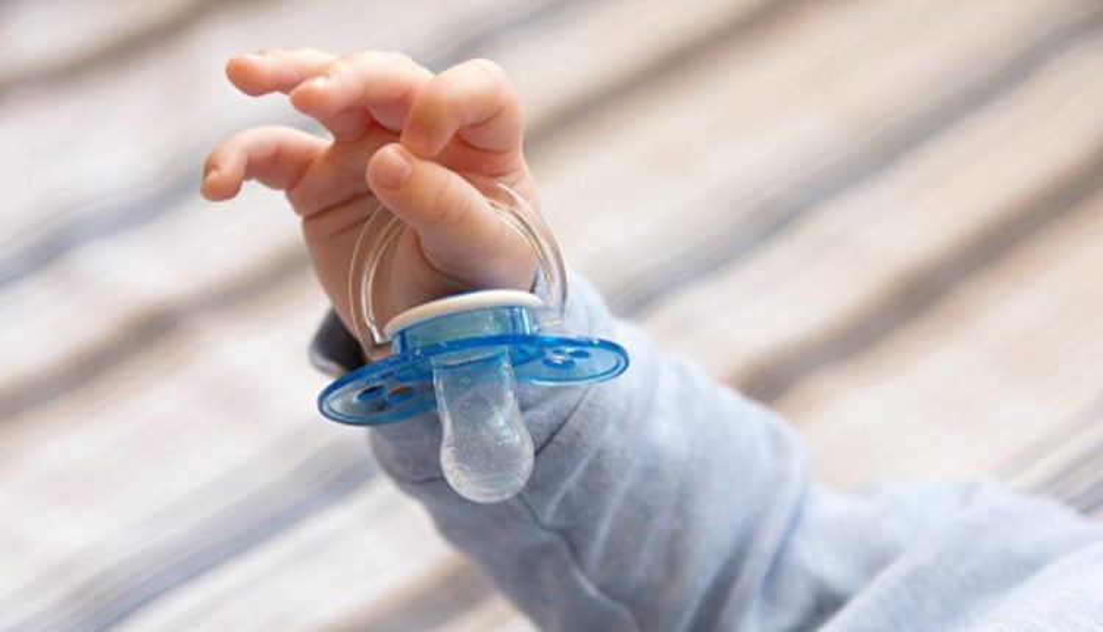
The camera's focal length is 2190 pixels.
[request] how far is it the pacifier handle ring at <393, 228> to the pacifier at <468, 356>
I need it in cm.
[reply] 4.7
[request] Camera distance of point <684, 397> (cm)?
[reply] 38.0
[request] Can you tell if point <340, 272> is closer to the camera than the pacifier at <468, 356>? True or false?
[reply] false
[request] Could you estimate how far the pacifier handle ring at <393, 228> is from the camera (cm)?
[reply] 33.3
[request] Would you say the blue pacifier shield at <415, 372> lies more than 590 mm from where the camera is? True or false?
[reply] false
